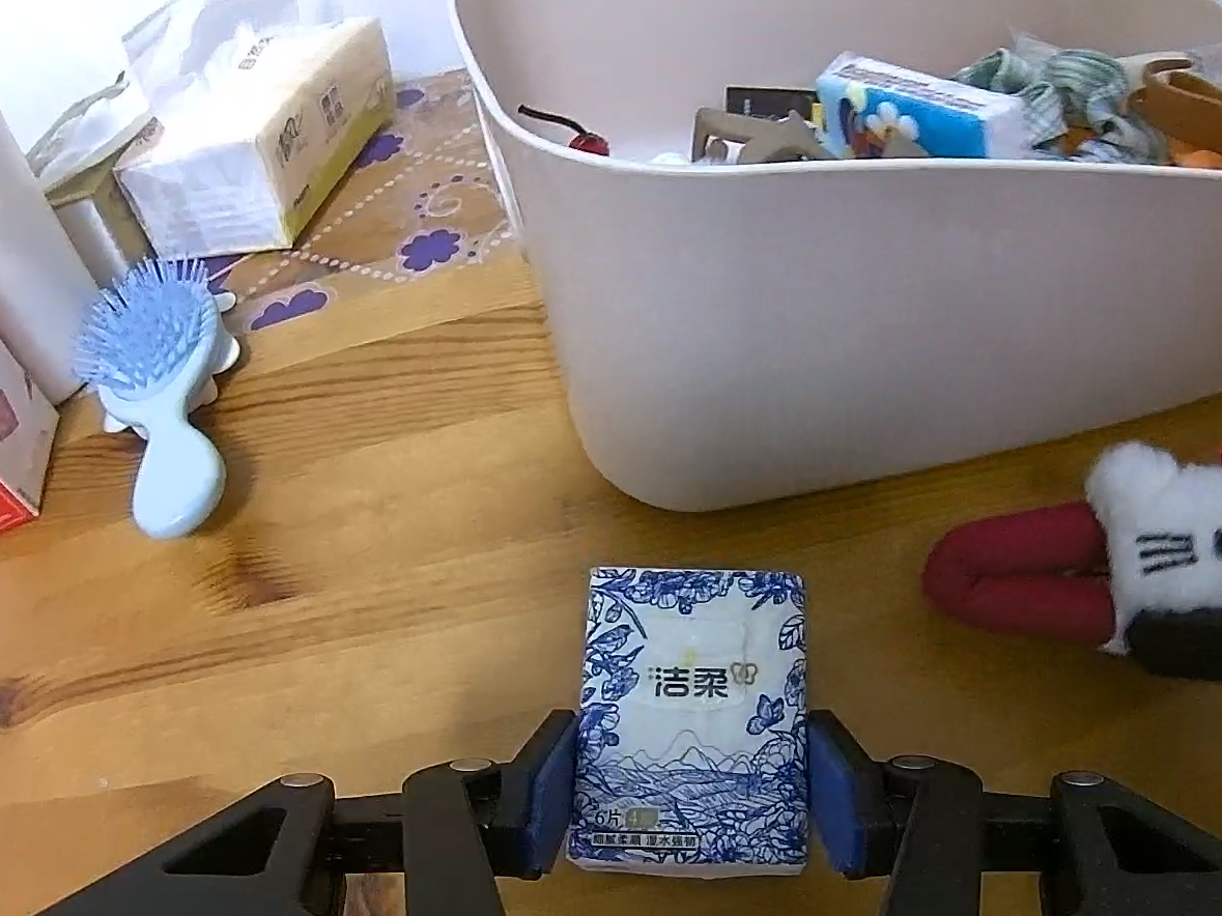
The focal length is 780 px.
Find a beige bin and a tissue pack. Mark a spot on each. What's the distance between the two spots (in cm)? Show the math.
Beige bin: at (761, 331), depth ≈ 14.5 cm
Tissue pack: at (692, 681), depth ≈ 13.8 cm
Gap across the image ≈ 6.6 cm
Depth gap = 14.5 - 13.8 = 0.7 cm
Total distance = sqrt(gap across the image^2 + depth gap^2) = sqrt(6.6^2 + 0.7^2) = 6.6 cm
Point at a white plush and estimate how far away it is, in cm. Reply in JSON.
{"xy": [1193, 536], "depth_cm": 14.1}
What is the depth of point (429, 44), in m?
0.348
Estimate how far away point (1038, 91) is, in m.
0.228
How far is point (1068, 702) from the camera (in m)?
0.191
